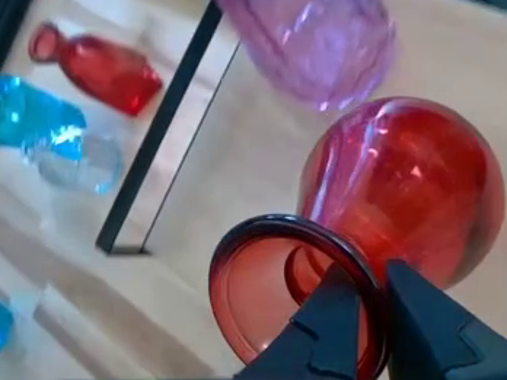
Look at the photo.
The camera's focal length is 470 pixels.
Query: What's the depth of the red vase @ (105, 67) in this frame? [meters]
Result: About 0.440 m from the camera.
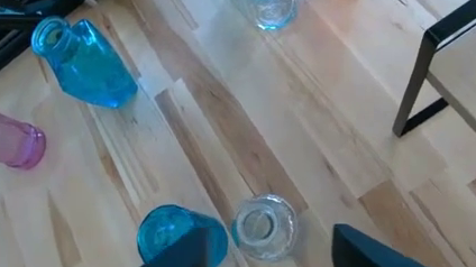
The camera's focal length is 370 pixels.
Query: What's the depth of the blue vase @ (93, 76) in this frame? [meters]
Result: About 0.414 m from the camera.
